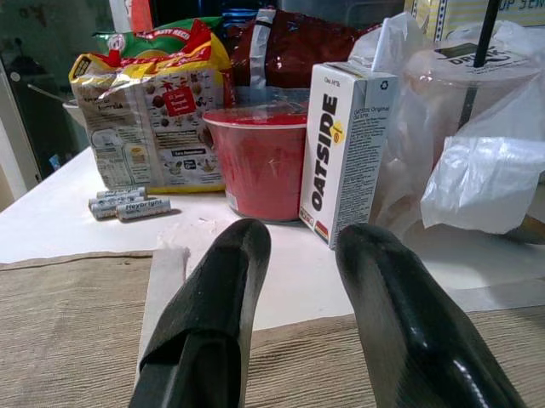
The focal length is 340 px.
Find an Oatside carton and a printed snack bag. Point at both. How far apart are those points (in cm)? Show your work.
Oatside carton: at (351, 97), depth ≈ 19.9 cm
Printed snack bag: at (142, 105), depth ≈ 32.9 cm
Gap across the image ≈ 17.5 cm
Depth gap = 32.9 − 19.9 = 13.0 cm
Total distance = √(gap across the image² + depth gap²) = √(17.5² + 13.0²) = 21.8 cm
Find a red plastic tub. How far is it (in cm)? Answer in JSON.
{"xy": [258, 139], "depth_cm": 26.1}
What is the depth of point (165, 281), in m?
0.224
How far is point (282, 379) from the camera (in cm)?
15.3
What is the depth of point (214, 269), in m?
0.071
